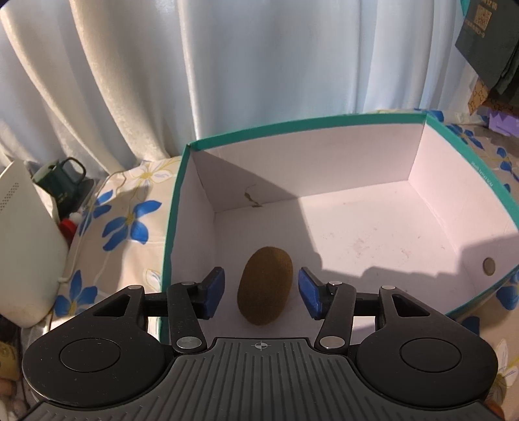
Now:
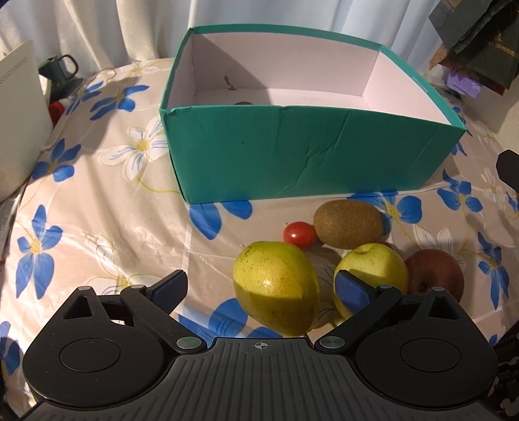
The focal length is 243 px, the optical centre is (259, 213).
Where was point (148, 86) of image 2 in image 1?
[160, 204]
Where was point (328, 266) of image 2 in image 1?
out of view
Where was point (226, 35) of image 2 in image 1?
[234, 146]
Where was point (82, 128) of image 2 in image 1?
[97, 261]
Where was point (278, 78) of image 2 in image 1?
[307, 184]
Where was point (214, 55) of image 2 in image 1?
[226, 172]
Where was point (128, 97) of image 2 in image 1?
[140, 220]
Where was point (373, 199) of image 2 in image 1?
hidden
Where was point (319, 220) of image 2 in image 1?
hidden
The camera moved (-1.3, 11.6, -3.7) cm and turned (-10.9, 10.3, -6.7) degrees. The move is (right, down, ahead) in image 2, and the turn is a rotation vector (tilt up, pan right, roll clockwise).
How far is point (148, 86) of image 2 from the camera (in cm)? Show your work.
Same point in image 1: (160, 204)
Lens distortion: too large to triangulate
Estimated depth ~ 33.2 cm
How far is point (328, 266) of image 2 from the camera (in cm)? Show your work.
Same point in image 1: out of view, so can't triangulate
Estimated depth ~ 20.5 cm
